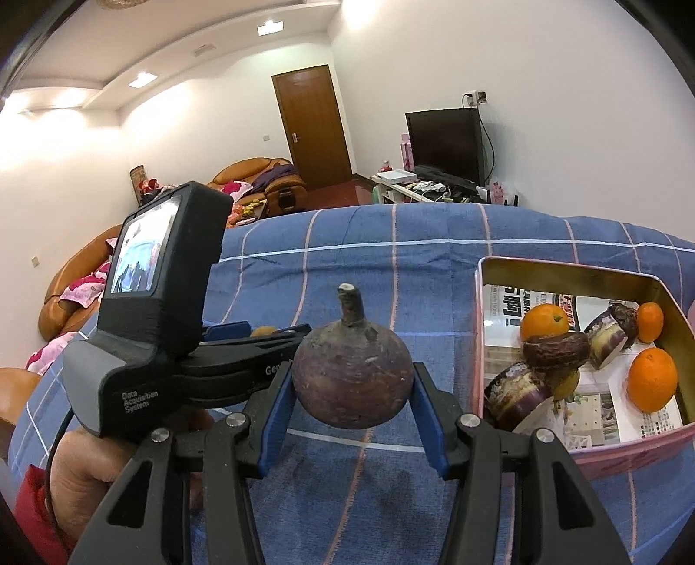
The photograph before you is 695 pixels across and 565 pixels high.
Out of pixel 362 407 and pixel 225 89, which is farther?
pixel 225 89

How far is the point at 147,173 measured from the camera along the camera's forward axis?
3.015 meters

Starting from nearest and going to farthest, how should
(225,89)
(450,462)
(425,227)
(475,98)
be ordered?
(450,462)
(425,227)
(475,98)
(225,89)

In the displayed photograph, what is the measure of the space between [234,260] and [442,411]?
0.984 feet

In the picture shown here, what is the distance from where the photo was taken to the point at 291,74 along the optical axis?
2958 millimetres

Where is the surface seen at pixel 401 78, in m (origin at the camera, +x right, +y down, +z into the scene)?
(0.442, -1.927, 1.716)

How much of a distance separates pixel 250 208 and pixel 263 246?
6.388 ft

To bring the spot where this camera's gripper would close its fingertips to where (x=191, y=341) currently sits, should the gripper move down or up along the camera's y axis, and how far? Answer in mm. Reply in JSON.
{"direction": "up", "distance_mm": 19}

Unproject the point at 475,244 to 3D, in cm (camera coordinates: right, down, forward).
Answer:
(11.3, -5.0, 21.9)

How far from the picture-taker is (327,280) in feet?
0.850

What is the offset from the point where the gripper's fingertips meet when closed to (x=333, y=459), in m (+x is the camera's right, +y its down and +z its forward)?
(-0.011, 0.057, 0.007)

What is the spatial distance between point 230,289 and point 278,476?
0.231 meters

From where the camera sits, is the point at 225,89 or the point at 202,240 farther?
the point at 225,89

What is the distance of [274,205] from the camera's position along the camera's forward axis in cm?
299.1

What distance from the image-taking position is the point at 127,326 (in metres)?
0.082

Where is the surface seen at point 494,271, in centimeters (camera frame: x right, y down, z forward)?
(11.4, -2.2, 19.0)

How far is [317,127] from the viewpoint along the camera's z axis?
140.14 inches

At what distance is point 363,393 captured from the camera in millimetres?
89

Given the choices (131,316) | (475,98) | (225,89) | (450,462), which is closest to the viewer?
(450,462)

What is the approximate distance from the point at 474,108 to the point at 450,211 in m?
1.324

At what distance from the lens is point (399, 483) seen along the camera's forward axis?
0.118 metres

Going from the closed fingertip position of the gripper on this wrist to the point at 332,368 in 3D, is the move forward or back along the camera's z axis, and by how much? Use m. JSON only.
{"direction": "back", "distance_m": 0.038}

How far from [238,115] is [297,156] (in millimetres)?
1213

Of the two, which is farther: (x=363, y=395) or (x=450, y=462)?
(x=363, y=395)

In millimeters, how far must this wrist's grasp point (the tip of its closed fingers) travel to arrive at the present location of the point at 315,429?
58

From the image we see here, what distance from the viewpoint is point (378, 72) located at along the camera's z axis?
2002mm

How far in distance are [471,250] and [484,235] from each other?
0.021 metres
